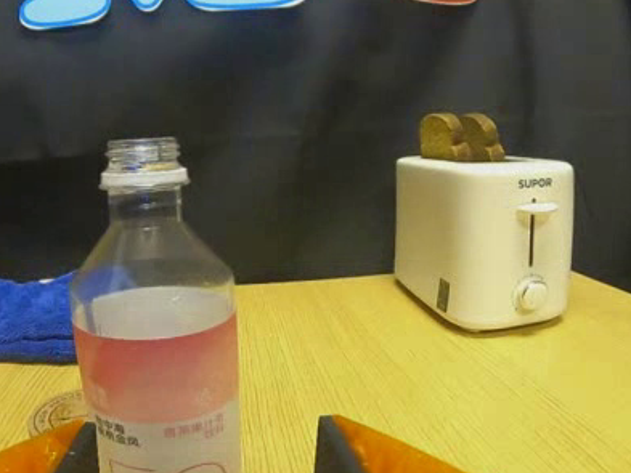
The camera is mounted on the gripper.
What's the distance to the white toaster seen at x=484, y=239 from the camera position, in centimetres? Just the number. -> 38.9
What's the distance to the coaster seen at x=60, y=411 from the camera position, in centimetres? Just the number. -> 27.8
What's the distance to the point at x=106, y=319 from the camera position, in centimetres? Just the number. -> 13.9
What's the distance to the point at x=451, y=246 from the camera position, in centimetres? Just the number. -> 41.7
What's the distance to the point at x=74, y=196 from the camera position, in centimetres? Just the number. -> 53.0
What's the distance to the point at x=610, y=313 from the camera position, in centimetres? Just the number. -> 43.3
